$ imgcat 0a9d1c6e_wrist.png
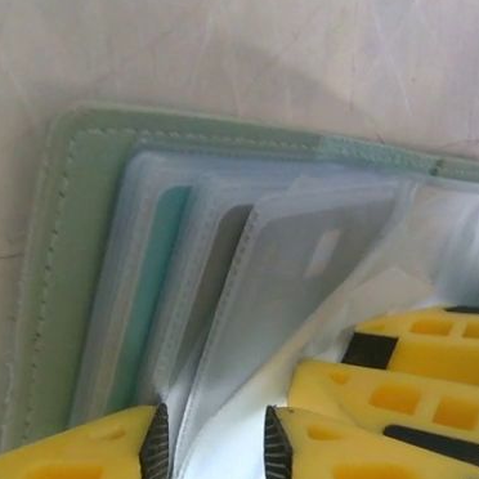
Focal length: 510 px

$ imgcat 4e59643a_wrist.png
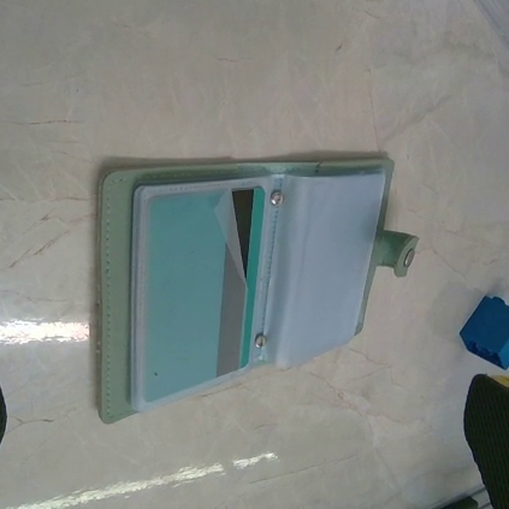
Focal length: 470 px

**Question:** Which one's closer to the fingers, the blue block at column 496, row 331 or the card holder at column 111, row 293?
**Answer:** It would be the card holder.

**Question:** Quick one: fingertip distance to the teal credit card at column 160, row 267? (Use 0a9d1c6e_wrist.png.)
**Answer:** Close to 3.5 cm.

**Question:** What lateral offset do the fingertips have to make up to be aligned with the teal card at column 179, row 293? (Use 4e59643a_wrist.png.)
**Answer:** Just about 2.0 cm to the left.

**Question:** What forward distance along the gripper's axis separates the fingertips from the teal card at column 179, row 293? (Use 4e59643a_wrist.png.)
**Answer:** 8.7 cm from the fingertips.

